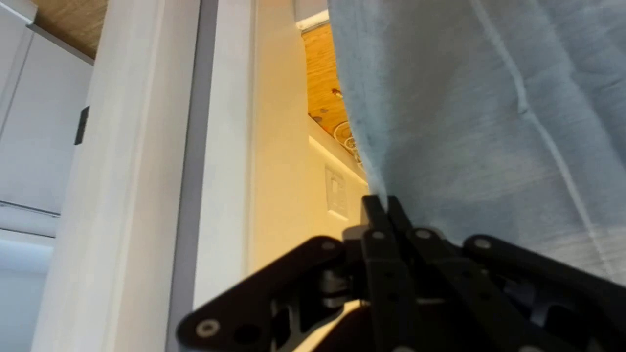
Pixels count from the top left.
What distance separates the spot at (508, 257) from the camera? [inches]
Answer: 4.4
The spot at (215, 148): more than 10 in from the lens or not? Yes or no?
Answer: yes
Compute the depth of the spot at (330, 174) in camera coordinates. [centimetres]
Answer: 92.1
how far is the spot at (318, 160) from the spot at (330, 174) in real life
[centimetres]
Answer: 6.5
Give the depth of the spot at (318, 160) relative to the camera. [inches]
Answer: 34.5
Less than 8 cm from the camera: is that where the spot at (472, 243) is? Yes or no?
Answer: no
